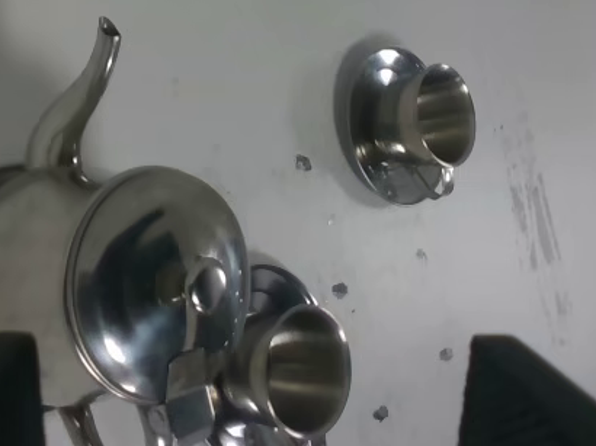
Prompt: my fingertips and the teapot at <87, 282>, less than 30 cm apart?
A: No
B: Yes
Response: B: Yes

